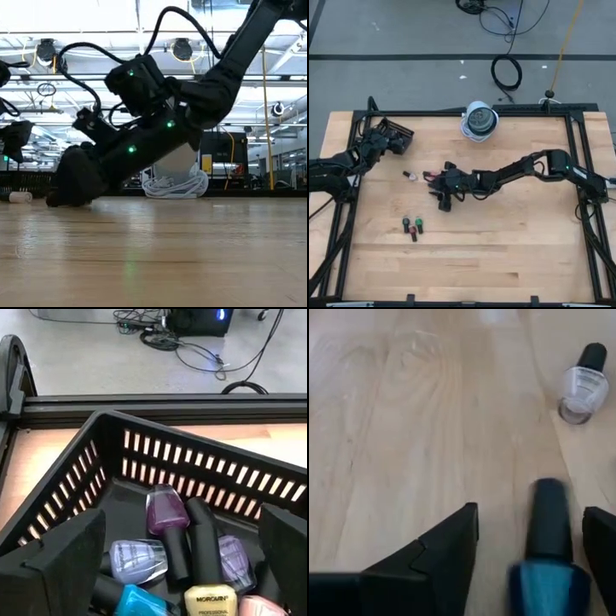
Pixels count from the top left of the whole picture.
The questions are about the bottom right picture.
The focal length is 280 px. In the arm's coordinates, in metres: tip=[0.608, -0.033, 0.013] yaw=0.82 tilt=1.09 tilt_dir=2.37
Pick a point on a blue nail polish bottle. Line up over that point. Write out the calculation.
Blue nail polish bottle: pixel (547, 584)
Where the gripper would land: (528, 515)
Gap right in the picture ≈ 0.003 m
Gap up in the picture ≈ -0.028 m
Picture right, in the arm's axes = (cos(yaw), sin(yaw)) = (cos(0.82), sin(0.82)) = (0.682, 0.731)
Picture up, in the arm's axes = (-sin(yaw), cos(yaw)) = (-0.731, 0.682)
Move = gap right * picture right + gap up * picture up = 0.003 * (0.682, 0.731) + (-0.028) * (-0.731, 0.682) = (0.023, -0.017) m
Target = tip + move = (0.608, -0.033) + (0.023, -0.017) = (0.631, -0.050) m
Distance to move = sqrt(0.023^2 + (-0.017)^2) = 0.029 m
Lined up before the move (within 0.02 m)? 0.029 >= 0.02, so no
